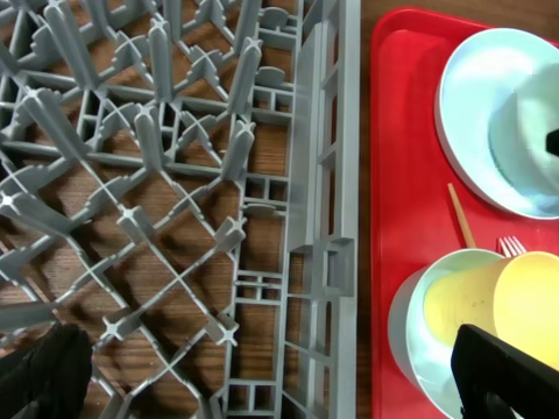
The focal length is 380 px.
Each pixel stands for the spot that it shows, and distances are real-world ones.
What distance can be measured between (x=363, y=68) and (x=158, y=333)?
27.4 cm

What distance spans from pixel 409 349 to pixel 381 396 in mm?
51

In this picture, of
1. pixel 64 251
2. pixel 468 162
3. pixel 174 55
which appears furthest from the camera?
pixel 468 162

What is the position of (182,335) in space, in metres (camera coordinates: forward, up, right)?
(0.255, -0.086, -0.066)

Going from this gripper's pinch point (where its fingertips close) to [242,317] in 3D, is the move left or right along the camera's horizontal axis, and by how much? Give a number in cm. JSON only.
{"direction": "left", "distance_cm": 2.3}

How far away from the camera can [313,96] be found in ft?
0.843

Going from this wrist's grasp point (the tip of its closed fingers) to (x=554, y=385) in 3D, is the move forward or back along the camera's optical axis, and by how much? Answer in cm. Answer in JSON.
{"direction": "back", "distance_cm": 3.1}

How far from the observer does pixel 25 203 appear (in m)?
0.174

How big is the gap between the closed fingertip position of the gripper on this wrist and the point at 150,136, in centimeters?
15.0

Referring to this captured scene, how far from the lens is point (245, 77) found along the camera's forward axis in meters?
0.229

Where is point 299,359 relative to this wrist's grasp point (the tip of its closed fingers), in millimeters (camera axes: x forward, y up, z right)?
(154, -65, 16)

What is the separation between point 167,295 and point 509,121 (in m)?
0.309

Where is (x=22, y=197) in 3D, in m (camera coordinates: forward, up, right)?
(0.171, 0.006, -0.119)

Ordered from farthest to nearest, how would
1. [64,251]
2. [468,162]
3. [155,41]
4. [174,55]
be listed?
1. [468,162]
2. [174,55]
3. [64,251]
4. [155,41]

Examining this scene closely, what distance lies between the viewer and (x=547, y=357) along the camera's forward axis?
225mm

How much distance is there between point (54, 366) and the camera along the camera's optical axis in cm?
7.9

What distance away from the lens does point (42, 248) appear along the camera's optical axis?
0.240 metres

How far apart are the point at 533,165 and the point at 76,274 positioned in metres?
0.353

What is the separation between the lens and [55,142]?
224mm

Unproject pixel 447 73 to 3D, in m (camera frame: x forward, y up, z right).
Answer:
(0.340, 0.122, 0.151)

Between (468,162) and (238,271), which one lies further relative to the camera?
(468,162)

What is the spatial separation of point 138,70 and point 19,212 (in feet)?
0.492

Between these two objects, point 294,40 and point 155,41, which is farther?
point 294,40

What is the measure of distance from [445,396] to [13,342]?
28.1cm

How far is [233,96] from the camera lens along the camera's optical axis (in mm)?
257

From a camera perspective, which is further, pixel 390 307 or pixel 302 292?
pixel 390 307

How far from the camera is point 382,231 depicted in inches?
12.21
